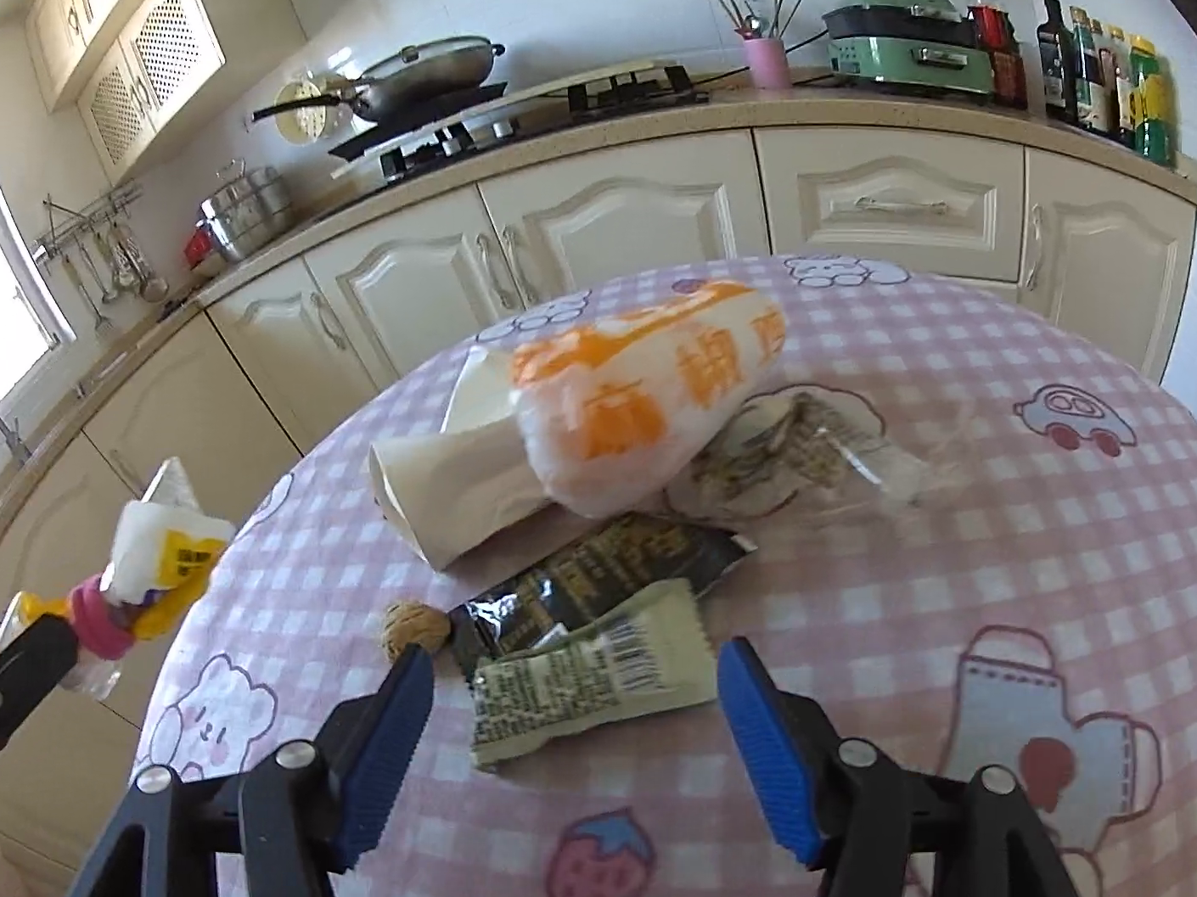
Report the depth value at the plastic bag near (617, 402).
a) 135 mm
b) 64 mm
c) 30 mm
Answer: a)
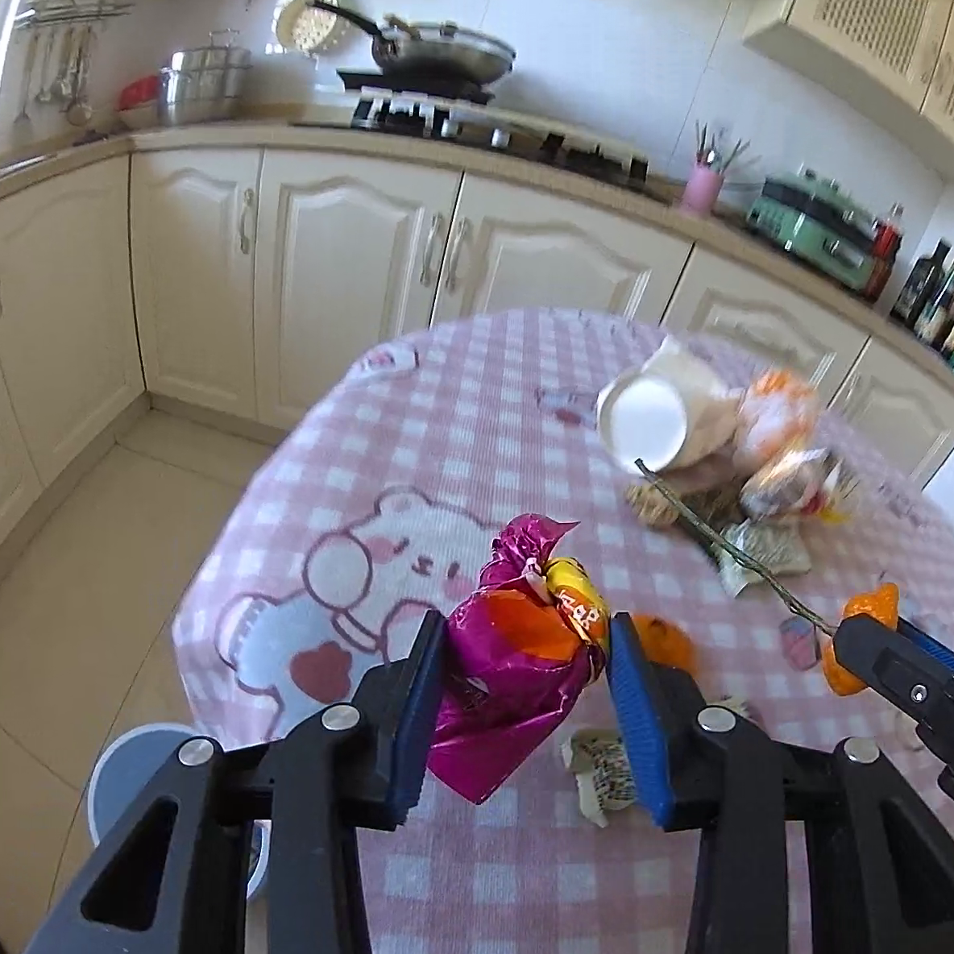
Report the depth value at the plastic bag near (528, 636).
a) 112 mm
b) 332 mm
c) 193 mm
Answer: a)
